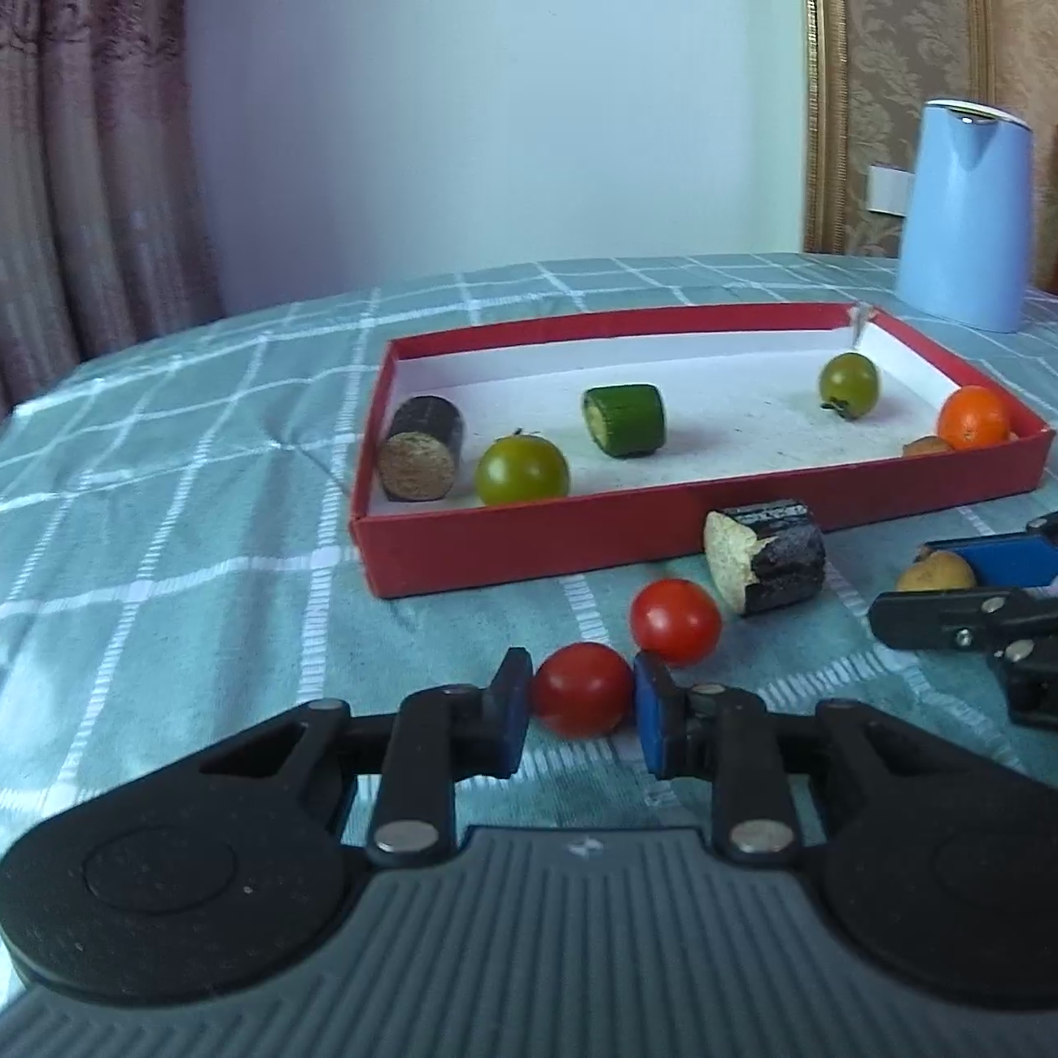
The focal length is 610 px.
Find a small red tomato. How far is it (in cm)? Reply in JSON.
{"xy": [676, 622], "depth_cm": 15.6}
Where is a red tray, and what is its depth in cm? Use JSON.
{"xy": [735, 373], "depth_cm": 35.1}
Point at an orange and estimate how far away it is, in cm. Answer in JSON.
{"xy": [970, 420], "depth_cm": 23.1}
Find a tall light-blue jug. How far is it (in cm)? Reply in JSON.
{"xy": [966, 240], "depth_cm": 45.6}
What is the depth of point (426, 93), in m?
0.909
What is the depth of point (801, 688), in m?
0.165
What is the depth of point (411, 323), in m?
0.462
